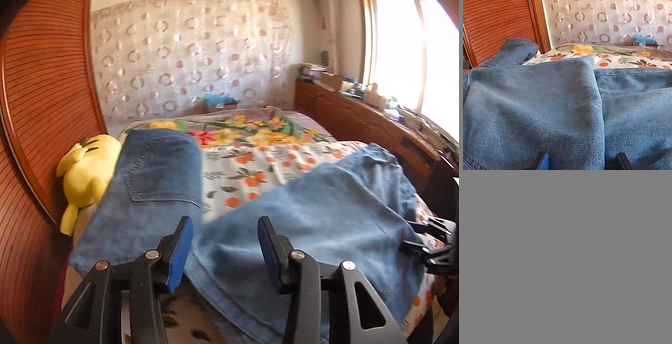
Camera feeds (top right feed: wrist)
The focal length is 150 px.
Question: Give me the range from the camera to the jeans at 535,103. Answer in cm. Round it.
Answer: 20 cm.

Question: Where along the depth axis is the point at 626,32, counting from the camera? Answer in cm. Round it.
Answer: Roughly 183 cm from the viewpoint.

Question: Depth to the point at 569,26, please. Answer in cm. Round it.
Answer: It's 214 cm away.

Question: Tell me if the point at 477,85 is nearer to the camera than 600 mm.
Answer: yes

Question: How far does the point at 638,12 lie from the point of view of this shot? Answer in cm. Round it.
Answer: Around 163 cm.

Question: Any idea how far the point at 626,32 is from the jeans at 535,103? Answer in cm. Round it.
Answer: My estimate is 198 cm.

